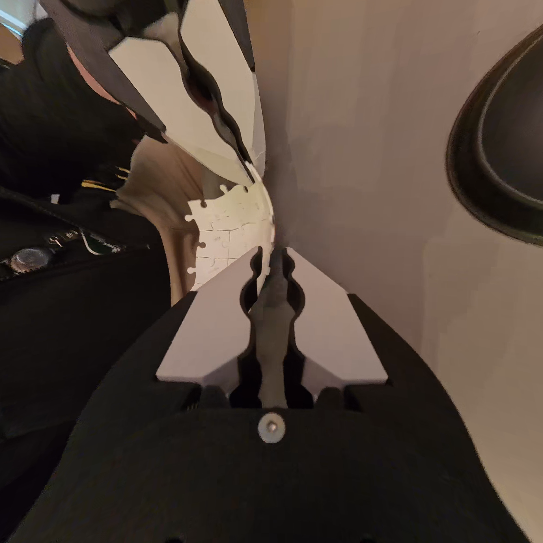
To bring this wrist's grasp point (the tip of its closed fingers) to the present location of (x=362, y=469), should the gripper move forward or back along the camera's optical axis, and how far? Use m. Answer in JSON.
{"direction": "back", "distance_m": 0.109}

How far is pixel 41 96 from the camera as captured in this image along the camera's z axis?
22.8cm

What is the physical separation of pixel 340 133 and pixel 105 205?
35.3 cm

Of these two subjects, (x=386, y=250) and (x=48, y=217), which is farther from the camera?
(x=48, y=217)

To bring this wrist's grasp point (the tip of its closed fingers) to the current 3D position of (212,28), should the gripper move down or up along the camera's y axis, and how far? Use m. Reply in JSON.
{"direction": "up", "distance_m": 0.114}

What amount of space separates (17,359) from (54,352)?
0.073ft

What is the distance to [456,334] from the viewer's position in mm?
101

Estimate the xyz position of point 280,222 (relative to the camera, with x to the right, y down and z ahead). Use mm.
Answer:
(7, -37, 173)

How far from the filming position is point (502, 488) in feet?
0.292

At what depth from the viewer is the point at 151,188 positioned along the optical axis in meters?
0.378

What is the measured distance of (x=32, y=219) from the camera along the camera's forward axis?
22.9 cm

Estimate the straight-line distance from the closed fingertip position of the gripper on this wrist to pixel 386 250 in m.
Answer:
0.068

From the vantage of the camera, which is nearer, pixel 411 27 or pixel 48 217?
pixel 411 27

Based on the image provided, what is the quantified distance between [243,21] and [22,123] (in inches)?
11.01

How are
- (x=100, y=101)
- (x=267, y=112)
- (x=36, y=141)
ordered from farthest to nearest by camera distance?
(x=36, y=141)
(x=100, y=101)
(x=267, y=112)

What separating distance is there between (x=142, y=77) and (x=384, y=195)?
0.143 m

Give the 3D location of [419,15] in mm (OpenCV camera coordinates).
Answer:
(76, -131, 117)

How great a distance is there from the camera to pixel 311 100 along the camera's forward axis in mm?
159

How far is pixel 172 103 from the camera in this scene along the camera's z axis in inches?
4.93

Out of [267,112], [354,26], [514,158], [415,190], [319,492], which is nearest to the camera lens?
[319,492]

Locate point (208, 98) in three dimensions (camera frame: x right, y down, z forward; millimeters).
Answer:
(-43, -117, 154)

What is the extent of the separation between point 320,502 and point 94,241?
0.992 ft

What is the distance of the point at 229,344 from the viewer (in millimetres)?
73

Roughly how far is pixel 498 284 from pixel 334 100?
137 mm

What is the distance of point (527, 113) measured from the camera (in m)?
0.082

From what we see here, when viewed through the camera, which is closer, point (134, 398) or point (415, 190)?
point (134, 398)

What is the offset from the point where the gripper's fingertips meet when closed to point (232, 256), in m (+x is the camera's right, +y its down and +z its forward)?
(-0.031, 0.003, 0.025)
